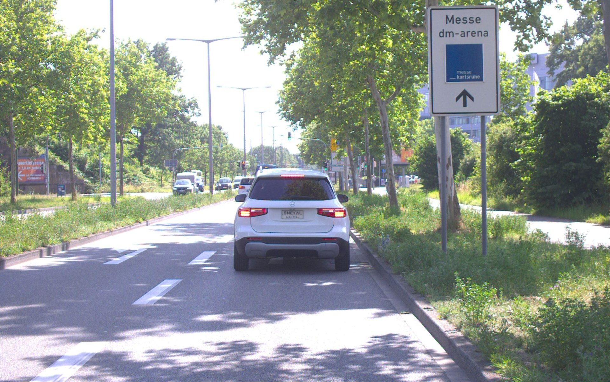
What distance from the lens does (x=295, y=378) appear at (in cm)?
818

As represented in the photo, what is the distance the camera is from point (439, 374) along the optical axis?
8215mm

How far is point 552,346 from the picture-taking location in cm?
757

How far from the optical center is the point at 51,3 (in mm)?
53211

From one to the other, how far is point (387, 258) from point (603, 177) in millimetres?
23138

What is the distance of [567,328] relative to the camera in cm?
757

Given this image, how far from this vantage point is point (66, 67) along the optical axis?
177 feet

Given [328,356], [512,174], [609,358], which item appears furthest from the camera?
[512,174]

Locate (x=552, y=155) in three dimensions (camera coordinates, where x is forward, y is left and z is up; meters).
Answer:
(40.55, -9.32, 1.16)

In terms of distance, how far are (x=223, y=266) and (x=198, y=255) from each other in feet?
8.04

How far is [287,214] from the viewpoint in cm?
1621

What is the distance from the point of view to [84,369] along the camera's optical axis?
8.53 metres

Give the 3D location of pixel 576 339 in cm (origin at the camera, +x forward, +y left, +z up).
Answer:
(746, -188, -103)

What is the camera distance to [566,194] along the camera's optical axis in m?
39.4

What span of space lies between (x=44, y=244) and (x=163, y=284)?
18.8ft

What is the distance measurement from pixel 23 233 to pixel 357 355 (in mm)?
13046

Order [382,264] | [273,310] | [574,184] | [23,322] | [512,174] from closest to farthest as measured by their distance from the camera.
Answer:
1. [23,322]
2. [273,310]
3. [382,264]
4. [574,184]
5. [512,174]

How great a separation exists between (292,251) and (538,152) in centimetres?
2754

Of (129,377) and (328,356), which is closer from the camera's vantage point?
(129,377)

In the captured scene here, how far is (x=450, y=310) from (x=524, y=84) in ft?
101

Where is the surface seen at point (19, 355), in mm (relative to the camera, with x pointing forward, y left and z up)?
(9241, 2402, -1415)

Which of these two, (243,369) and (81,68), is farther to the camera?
(81,68)

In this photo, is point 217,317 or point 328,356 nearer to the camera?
point 328,356
